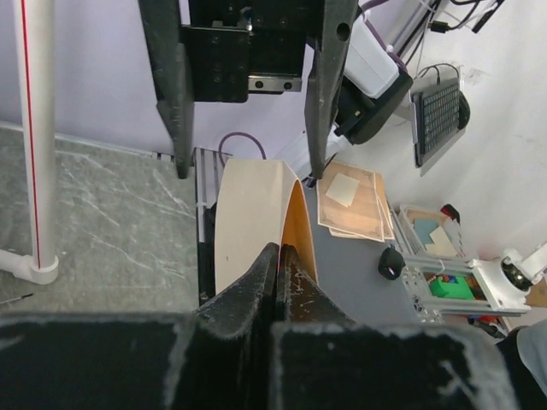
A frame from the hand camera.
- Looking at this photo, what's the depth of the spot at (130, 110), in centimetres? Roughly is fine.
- About 79 centimetres.
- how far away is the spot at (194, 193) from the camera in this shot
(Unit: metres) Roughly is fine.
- 0.80 metres.
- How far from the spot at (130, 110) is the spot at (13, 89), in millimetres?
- They're about 202 millimetres apart.
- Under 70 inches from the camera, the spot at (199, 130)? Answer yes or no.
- Yes
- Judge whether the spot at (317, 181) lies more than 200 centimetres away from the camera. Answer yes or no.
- No
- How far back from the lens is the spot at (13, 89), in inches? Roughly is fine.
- The camera is 28 inches from the spot at (13, 89).
